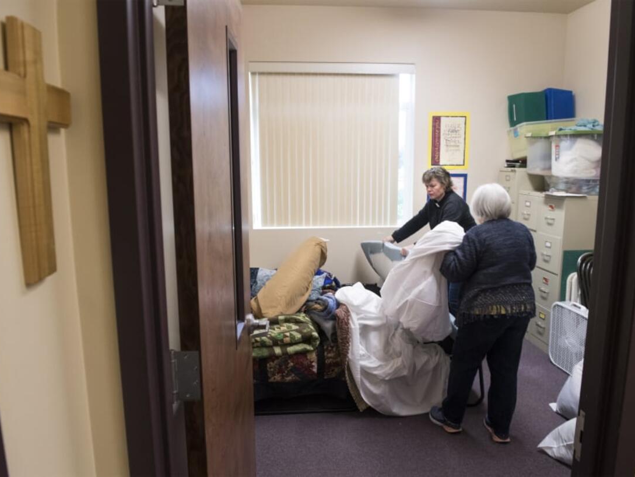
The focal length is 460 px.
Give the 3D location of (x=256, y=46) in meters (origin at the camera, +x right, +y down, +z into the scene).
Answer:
(-0.50, -1.56, 3.77)

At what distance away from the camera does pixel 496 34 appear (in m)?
3.92

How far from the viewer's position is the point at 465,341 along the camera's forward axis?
2.37 meters

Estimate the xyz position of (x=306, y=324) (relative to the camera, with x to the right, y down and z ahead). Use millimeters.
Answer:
(-66, 509, 2745)

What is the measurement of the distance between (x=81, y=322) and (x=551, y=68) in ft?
14.3

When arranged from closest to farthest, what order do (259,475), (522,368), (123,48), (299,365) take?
(123,48)
(259,475)
(299,365)
(522,368)

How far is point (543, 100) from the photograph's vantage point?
388cm

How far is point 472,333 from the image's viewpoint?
233 cm

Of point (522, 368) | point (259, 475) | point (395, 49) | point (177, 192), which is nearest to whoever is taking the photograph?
point (177, 192)

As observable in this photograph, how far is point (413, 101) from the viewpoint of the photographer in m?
3.98

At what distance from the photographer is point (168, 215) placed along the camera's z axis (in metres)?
0.90

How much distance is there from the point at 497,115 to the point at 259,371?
2986mm

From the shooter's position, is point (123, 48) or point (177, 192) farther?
point (177, 192)

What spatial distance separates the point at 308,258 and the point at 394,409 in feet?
3.49

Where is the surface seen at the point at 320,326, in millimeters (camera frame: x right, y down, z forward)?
(18, 532, 2793)

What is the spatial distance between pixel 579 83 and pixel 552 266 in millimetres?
1614

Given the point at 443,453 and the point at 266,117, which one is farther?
the point at 266,117

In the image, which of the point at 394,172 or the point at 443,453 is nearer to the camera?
the point at 443,453

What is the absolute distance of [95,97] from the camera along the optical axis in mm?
731

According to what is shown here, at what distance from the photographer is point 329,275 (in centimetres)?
343

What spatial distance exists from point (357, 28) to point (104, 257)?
3.58 meters

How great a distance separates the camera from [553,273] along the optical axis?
11.3 feet

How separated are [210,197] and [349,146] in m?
3.09
